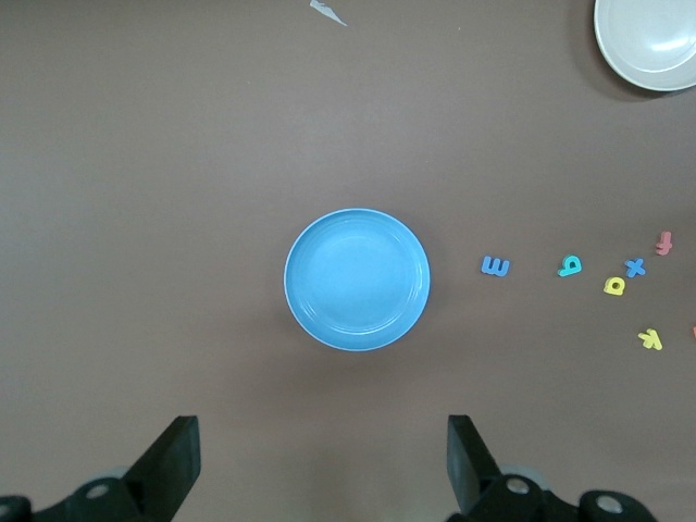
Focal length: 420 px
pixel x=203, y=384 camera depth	61.5 cm
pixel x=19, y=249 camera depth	58.4 cm
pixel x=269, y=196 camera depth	57.5 cm
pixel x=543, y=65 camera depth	55.1 cm
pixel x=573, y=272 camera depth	58.9 cm
